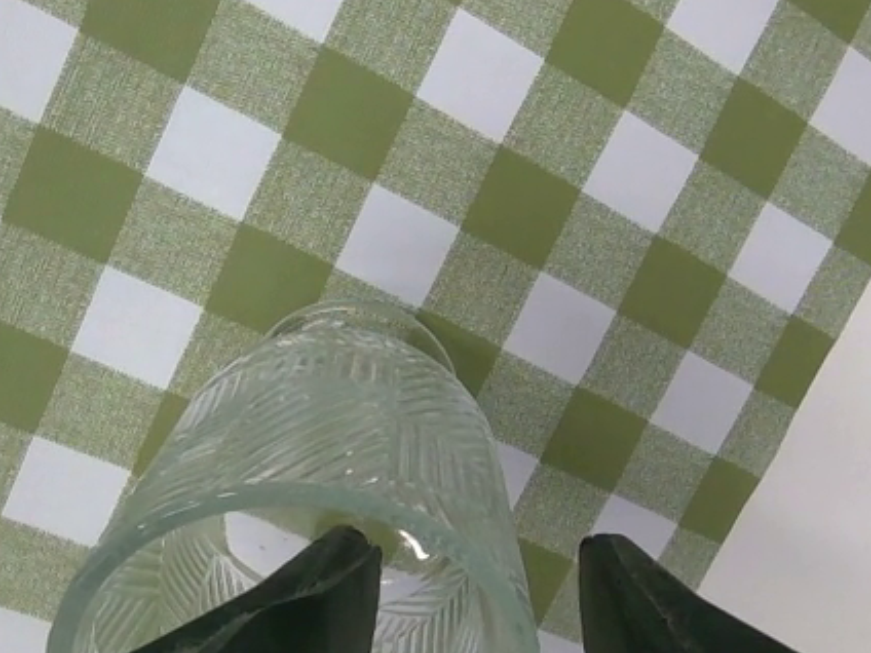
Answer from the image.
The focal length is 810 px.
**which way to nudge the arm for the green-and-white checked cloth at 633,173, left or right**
Confirmed: right.

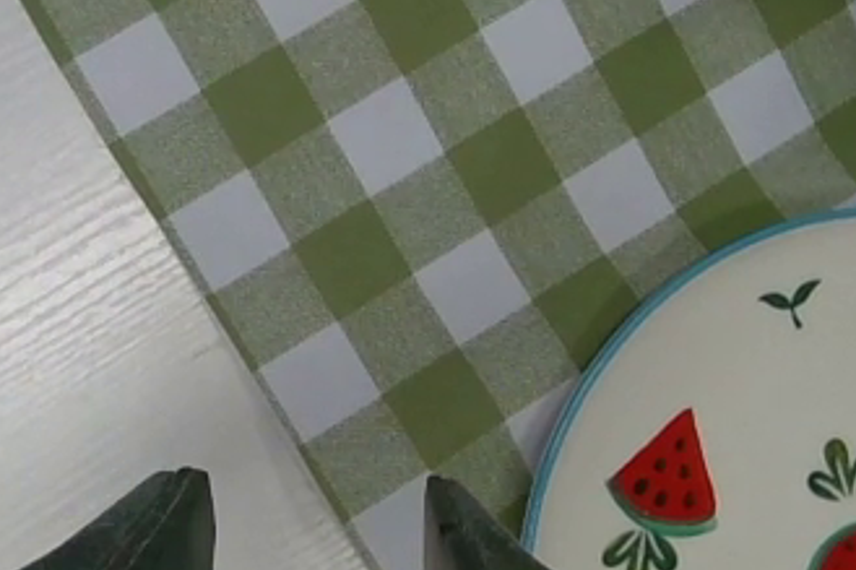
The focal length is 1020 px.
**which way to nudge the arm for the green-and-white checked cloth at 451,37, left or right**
Confirmed: right.

